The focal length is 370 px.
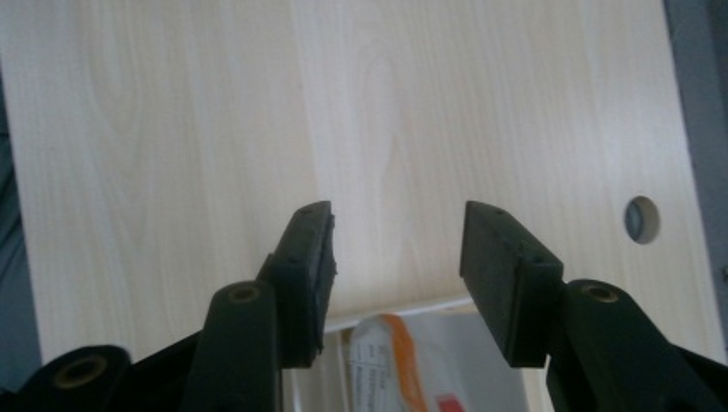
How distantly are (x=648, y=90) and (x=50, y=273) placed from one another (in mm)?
553

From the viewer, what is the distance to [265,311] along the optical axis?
6.4 centimetres

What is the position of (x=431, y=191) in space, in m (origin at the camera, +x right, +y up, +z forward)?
(0.058, 0.012, 0.316)

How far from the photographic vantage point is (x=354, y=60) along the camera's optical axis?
30.6 centimetres

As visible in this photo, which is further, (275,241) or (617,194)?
(617,194)

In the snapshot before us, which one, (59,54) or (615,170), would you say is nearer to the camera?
(59,54)

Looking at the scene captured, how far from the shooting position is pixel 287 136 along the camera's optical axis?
0.287m

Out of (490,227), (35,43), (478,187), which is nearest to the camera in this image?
(490,227)

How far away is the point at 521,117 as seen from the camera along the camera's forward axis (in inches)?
13.65

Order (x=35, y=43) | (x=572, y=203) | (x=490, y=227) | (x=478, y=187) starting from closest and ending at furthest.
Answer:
(x=490, y=227) < (x=35, y=43) < (x=478, y=187) < (x=572, y=203)

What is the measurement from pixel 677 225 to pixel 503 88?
0.246 meters

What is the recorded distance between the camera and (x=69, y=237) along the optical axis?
24.3 centimetres

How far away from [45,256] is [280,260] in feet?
0.822

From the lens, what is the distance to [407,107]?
0.315 m

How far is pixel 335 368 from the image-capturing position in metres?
0.281

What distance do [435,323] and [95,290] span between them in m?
0.226

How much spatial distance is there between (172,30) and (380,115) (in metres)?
0.166

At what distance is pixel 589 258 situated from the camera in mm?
358

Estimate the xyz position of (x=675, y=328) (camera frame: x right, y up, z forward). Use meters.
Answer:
(0.322, -0.127, 0.382)

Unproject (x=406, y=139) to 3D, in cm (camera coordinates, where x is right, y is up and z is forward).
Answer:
(3.6, 5.5, 31.3)

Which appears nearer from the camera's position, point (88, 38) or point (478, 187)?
point (88, 38)

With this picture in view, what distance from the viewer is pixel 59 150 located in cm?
24.4

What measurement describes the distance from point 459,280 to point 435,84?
17.0 centimetres
